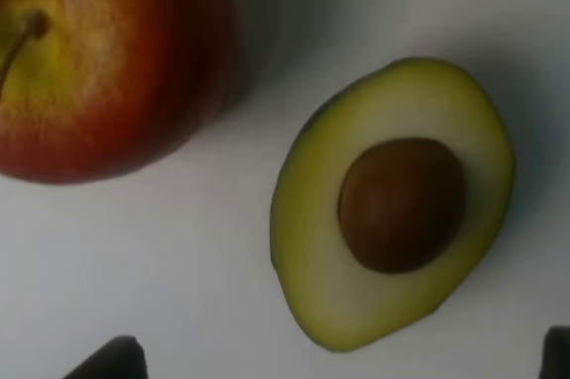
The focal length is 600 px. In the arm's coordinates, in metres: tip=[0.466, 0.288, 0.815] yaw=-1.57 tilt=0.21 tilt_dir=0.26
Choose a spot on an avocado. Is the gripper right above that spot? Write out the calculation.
Avocado: at (397, 200)
Where the gripper would land: (343, 277)
Gap right in the image ≈ 0.014 m
Gap up in the image ≈ 0.025 m
Image right, in the arm's axes = (cos(yaw), sin(yaw)) = (cos(-1.57), sin(-1.57)) = (0.001, -1.000)
Image up, in the arm's axes = (-sin(yaw), cos(yaw)) = (1.000, 0.001)
Move = gap right * image right + gap up * image up = 0.014 * (0.001, -1.000) + 0.025 * (1.000, 0.001) = (0.025, -0.014) m
New position = tip + move = (0.466, 0.288) + (0.025, -0.014) = (0.491, 0.274) m
Length of the move = sqrt(0.025^2 + (-0.014)^2) = 0.029 m
Lined up (within 0.02 m)? 0.029 >= 0.02, so no
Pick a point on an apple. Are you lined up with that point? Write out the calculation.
Apple: at (104, 65)
Where the gripper would land: (343, 277)
Gap right in the image ≈ -0.054 m
Gap up in the image ≈ 0.059 m
Image right, in the arm's axes = (cos(yaw), sin(yaw)) = (cos(-1.57), sin(-1.57)) = (0.001, -1.000)
Image up, in the arm's axes = (-sin(yaw), cos(yaw)) = (1.000, 0.001)
Move = gap right * image right + gap up * image up = -0.054 * (0.001, -1.000) + 0.059 * (1.000, 0.001) = (0.059, 0.054) m
New position = tip + move = (0.466, 0.288) + (0.059, 0.054) = (0.525, 0.342) m
Length of the move = sqrt(0.059^2 + 0.054^2) = 0.080 m
Lined up (within 0.02 m)? 0.080 >= 0.02, so no
